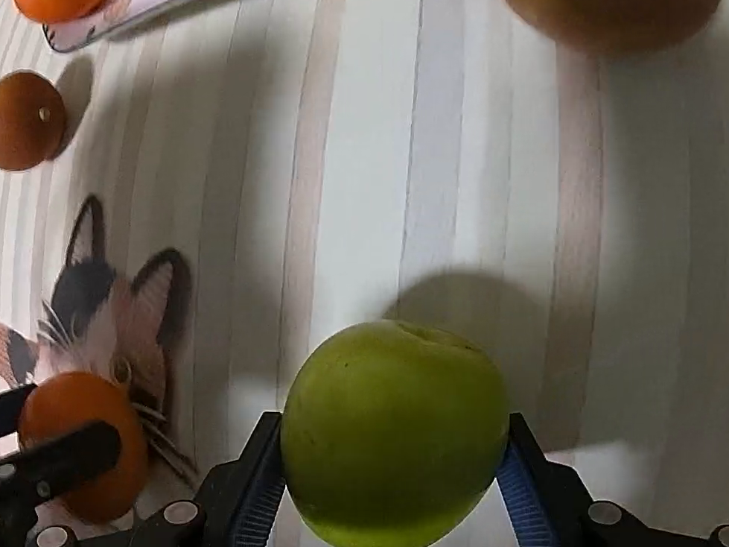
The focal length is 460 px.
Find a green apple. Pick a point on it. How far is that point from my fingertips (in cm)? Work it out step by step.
Where the fingertips would meet: pixel (394, 432), depth ≈ 12.9 cm
Green apple: pixel (395, 422), depth ≈ 8.5 cm
Forward = object depth − fingertip depth = 8.5 − 12.9 = -4.4 cm
Right of the fingertips ≈ 0.0 cm
Down from the fingertips ≈ -1.4 cm
Total distance = √(forward² + right² + down²) = √((-4.4)² + 0.0² + (-1.4)²) = 4.6 cm
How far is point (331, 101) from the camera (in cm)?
13.9
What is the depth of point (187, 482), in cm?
16.3
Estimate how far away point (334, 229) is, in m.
0.140
